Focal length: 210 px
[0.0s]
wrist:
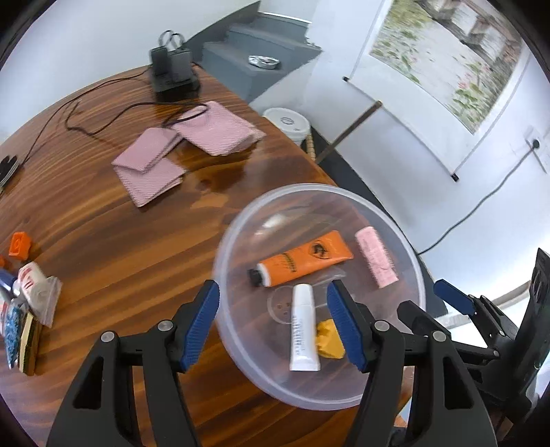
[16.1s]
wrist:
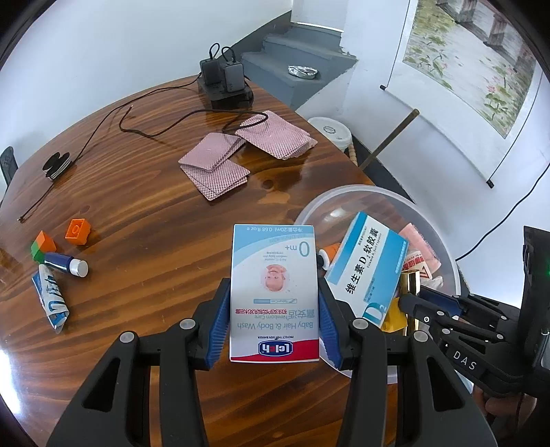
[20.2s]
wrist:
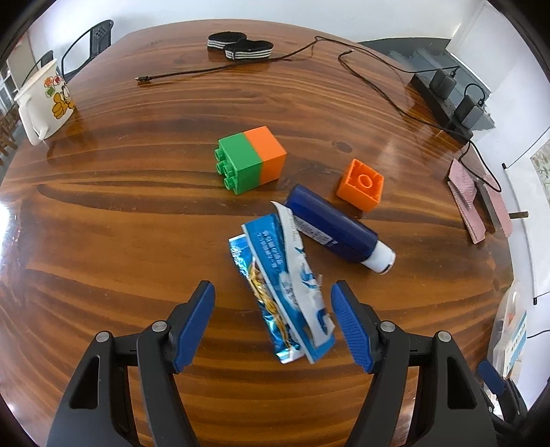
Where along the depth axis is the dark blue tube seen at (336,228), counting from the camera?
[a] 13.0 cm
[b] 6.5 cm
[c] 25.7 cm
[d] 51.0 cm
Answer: [a] 13.0 cm
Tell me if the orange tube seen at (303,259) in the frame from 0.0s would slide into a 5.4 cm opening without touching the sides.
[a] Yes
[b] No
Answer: [a] Yes
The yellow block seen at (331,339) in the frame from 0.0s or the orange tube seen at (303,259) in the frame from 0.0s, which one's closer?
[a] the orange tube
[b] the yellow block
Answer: [b] the yellow block
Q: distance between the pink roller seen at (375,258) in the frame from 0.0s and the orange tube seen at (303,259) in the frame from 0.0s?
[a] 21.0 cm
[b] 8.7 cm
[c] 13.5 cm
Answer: [b] 8.7 cm
